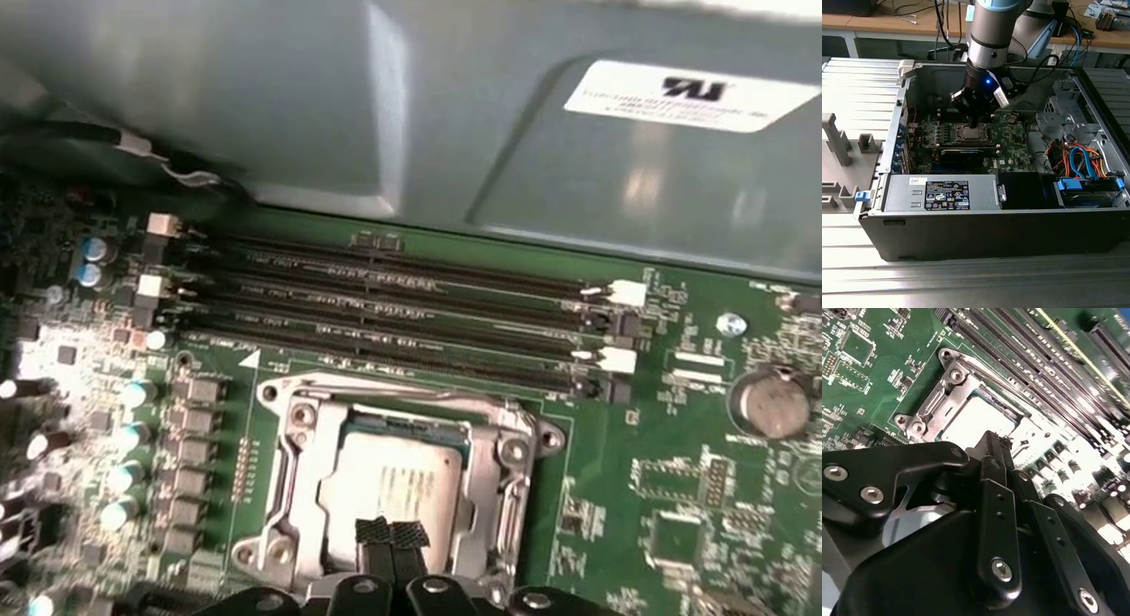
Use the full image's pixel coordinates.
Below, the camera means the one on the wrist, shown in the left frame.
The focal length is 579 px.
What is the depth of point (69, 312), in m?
0.204
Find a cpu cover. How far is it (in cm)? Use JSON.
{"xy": [501, 446], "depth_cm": 18.6}
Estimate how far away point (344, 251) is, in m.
0.196
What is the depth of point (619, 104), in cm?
8.9
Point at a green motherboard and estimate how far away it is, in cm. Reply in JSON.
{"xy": [676, 506], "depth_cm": 18.7}
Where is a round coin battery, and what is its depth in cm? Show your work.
Position in the image: (775, 403)
Endpoints: (768, 365), (768, 438)
Span in pixels = 438 − 365 = 73 px
Actual span ≈ 2.3 cm
Distance = focal length × actual span / span in pixels = 579 × 2.3 / 73 = 18.2 cm
